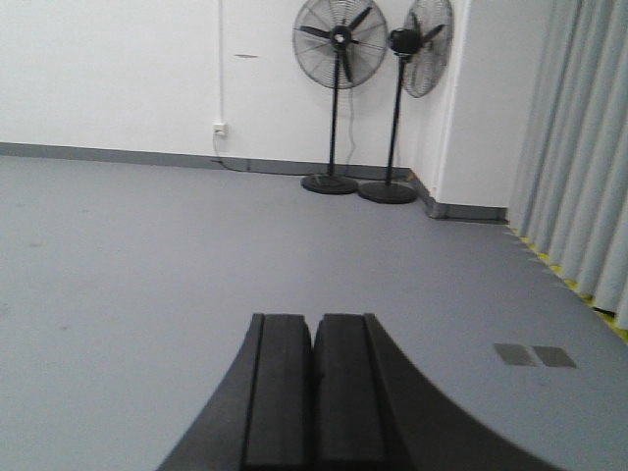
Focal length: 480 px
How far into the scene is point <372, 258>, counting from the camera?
Approx. 234 centimeters.
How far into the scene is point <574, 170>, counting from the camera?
Approx. 213 centimeters.
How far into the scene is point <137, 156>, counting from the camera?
Approx. 362 centimeters.
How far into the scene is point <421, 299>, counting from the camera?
Approx. 200 centimeters.
